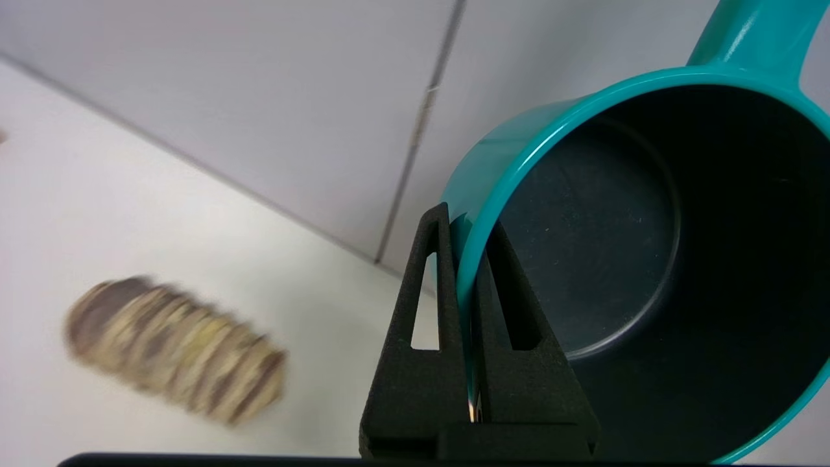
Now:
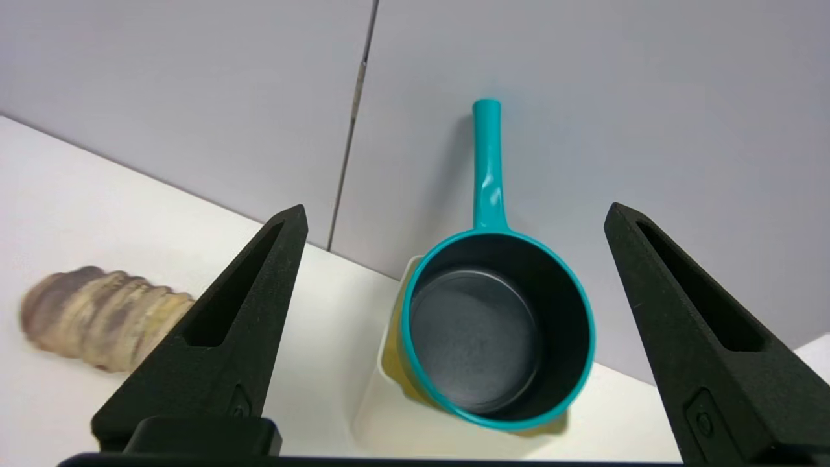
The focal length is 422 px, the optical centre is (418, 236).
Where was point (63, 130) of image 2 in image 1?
[118, 111]
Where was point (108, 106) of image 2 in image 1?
[158, 95]
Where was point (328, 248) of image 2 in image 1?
[377, 259]
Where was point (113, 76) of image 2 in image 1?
[161, 66]
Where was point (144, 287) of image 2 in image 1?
[186, 306]
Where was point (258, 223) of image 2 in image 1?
[306, 226]
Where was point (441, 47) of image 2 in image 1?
[533, 84]
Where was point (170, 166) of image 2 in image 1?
[220, 159]
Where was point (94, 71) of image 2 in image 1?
[142, 59]
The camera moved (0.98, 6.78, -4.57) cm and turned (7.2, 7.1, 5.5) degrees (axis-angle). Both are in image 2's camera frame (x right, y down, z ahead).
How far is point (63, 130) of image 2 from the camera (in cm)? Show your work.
Same point in image 1: (118, 111)
Lens distortion: small
With the camera's turn undone = (118, 111) rotated by (-7.2, -7.1, -5.5) degrees = (32, 191)
Disparity in y = 191 - 130 = 61 px
Pixels from centre = 191 - 236 = -45 px
Depth = (focal length × move down - pixels from centre × move ahead) / disparity = (422 × 6.78 - (-45) × (-4.57)) / 61 = (2861.16 - 205.65) / 61 = 2655.51 / 61 = 43.5 cm
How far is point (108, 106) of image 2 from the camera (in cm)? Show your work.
Same point in image 1: (158, 95)
Lens distortion: small
With the camera's turn undone = (158, 95) rotated by (-7.2, -7.1, -5.5) degrees = (78, 171)
Disparity in y = 171 - 106 = 65 px
Pixels from centre = 171 - 236 = -65 px
Depth = (focal length × move down - pixels from centre × move ahead) / disparity = (422 × 6.78 - (-65) × (-4.57)) / 65 = (2861.16 - 297.05) / 65 = 2564.11 / 65 = 39.4 cm
